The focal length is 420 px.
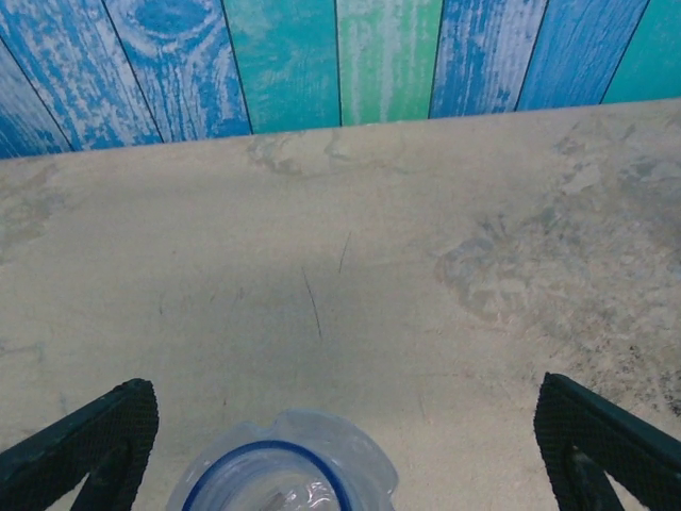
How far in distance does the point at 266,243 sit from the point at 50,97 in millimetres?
266

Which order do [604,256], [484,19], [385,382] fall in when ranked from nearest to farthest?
[385,382], [604,256], [484,19]

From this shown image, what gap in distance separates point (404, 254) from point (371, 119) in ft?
0.620

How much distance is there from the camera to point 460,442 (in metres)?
0.239

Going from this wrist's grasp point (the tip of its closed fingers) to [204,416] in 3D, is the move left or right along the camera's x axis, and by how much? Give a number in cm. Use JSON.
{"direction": "left", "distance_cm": 8.5}

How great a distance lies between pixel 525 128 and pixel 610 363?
0.246 metres

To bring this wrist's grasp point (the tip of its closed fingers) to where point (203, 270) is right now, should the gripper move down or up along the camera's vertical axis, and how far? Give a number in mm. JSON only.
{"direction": "up", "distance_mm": 22}

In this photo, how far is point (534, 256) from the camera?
12.45 inches

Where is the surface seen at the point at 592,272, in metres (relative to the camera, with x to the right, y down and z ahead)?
(0.185, 0.012, 0.305)

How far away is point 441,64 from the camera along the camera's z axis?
0.403 m

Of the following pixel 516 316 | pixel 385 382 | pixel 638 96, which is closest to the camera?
pixel 385 382

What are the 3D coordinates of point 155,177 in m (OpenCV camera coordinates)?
(-0.175, -0.074, 0.388)

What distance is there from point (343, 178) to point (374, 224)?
62 millimetres

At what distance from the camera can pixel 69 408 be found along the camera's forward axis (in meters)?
0.259

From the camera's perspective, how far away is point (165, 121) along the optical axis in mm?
422

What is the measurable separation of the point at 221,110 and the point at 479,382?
34.7cm

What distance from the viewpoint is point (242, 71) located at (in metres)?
0.392

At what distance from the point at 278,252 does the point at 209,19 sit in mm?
213

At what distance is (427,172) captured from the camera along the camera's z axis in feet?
1.239

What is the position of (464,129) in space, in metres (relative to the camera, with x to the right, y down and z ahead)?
(0.122, -0.126, 0.414)

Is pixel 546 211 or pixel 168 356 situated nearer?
pixel 168 356

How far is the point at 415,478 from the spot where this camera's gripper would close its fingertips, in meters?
0.165

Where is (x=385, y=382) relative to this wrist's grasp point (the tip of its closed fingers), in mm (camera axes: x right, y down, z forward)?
(27, 47, 166)

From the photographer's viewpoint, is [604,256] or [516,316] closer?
[516,316]

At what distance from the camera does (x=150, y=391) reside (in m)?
0.096

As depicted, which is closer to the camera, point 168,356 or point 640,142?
point 168,356

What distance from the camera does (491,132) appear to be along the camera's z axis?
410mm
